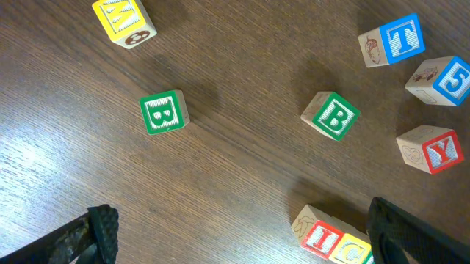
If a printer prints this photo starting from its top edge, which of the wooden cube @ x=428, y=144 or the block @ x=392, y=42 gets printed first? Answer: The block
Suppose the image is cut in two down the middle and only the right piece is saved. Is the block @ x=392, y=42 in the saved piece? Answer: Yes
